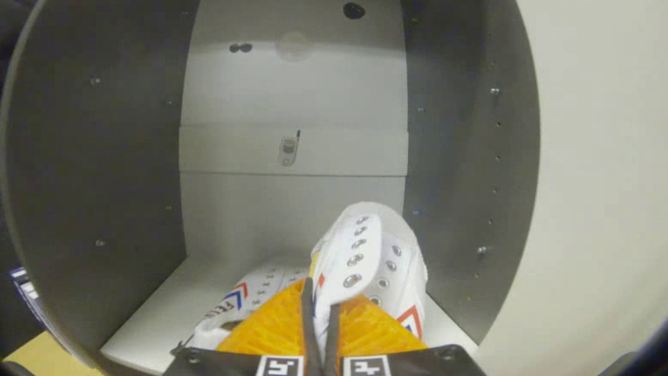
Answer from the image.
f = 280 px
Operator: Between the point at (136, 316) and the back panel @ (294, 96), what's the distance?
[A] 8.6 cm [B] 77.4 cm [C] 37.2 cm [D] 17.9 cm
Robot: C
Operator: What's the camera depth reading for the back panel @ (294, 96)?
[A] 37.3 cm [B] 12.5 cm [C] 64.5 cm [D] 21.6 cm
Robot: A
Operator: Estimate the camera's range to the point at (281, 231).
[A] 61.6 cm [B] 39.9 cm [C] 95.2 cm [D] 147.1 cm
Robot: B
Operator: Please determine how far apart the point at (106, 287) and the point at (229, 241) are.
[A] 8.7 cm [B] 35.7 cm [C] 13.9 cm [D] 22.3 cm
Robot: D
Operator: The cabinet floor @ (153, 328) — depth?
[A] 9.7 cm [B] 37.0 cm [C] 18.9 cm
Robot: C
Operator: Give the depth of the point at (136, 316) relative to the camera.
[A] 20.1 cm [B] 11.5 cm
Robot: A
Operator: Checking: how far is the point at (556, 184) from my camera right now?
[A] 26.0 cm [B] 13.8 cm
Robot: B
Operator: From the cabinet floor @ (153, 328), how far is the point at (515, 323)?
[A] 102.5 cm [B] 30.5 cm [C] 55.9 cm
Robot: B
